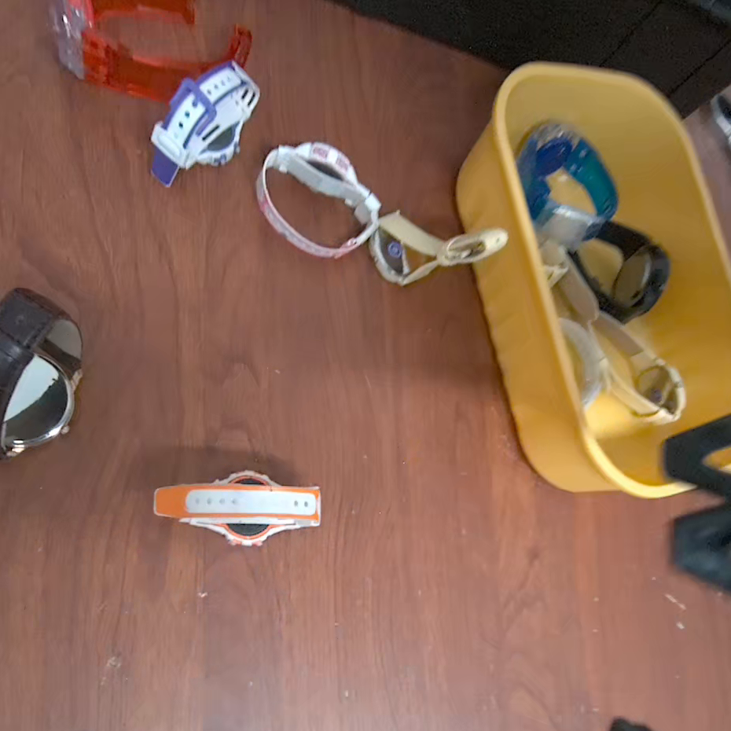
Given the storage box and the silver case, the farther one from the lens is the storage box.
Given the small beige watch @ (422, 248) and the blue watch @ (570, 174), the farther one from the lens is the blue watch.
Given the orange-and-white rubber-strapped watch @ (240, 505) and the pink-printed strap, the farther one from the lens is the pink-printed strap.
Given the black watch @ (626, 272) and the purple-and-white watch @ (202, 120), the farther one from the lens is the black watch.
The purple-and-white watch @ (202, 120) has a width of 4.1 cm.
